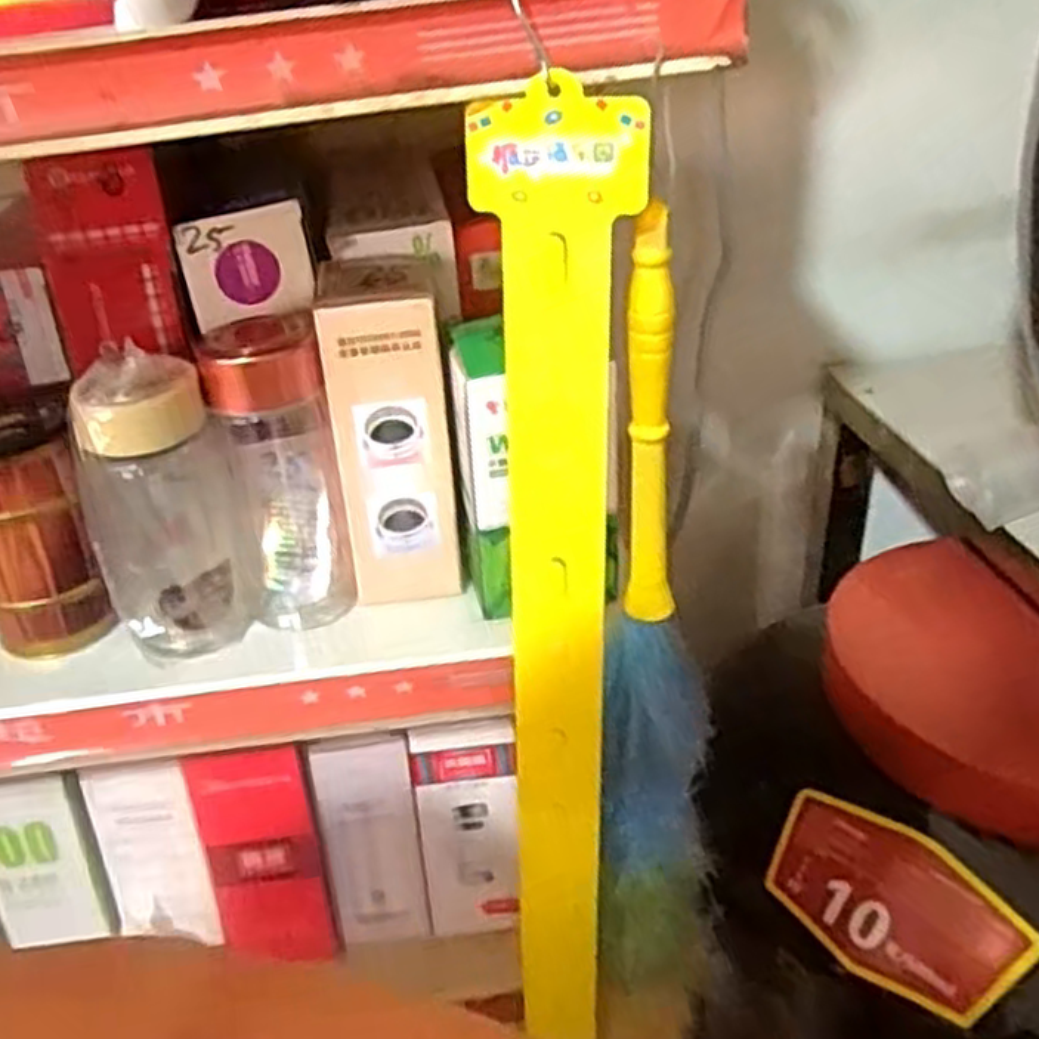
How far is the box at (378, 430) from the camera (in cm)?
57.3
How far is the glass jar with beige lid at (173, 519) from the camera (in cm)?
57.0
